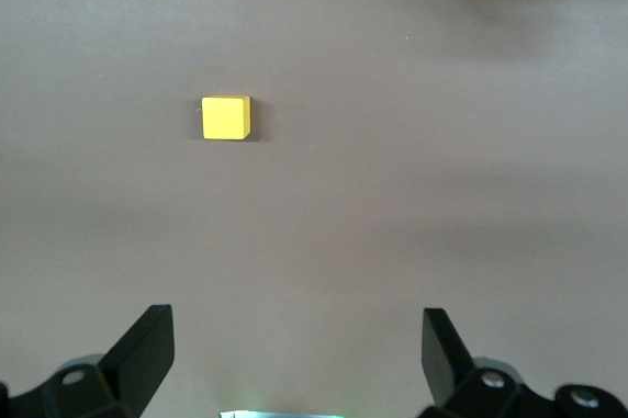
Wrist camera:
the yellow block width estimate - 6 cm
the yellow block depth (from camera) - 51 cm
